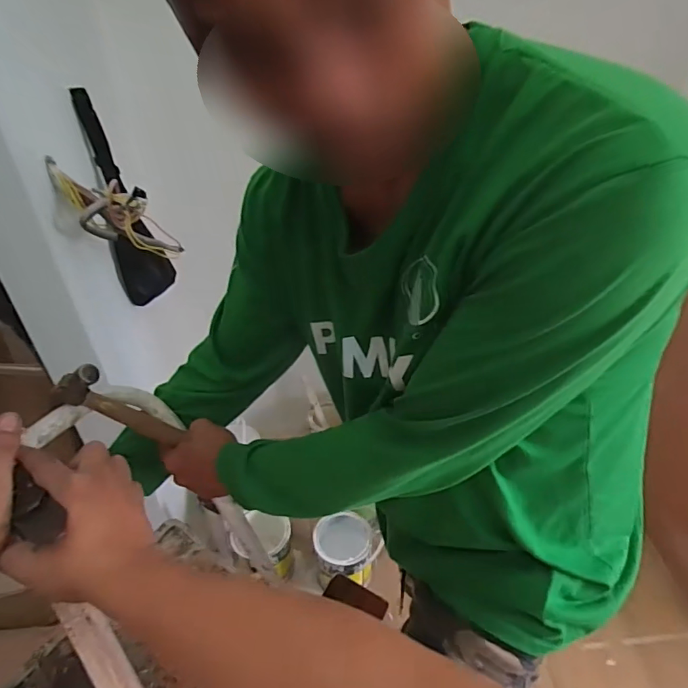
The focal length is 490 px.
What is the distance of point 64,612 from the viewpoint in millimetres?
397

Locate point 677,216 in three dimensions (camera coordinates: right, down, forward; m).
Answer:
(0.174, -0.067, 0.257)

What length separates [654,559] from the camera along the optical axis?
4.588 ft

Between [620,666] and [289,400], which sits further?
[289,400]

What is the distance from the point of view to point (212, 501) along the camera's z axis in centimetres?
68.2

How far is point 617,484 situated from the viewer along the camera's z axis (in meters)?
0.52

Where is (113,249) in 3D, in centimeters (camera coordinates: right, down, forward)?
(-47.3, -19.4, 101.0)

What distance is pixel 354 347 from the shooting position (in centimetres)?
51.0

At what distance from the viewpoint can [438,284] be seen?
353mm

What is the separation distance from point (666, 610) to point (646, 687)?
224mm

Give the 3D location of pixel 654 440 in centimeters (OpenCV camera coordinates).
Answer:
(91.0, 28.4, 143.8)

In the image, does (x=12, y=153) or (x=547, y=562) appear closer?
(x=547, y=562)

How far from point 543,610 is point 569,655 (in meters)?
0.99

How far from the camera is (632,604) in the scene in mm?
1358

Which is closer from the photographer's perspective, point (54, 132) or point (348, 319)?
point (348, 319)

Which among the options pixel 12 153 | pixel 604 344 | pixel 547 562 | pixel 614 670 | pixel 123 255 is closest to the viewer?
pixel 604 344

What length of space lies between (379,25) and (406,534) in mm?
554

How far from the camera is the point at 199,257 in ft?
4.02

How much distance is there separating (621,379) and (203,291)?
1.03 meters

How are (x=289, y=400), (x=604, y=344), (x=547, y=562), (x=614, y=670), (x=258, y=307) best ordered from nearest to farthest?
(x=604, y=344) < (x=547, y=562) < (x=258, y=307) < (x=614, y=670) < (x=289, y=400)

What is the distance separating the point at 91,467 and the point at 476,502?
0.37 meters

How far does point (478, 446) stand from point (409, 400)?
0.07 m

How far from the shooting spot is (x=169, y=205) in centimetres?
112.8
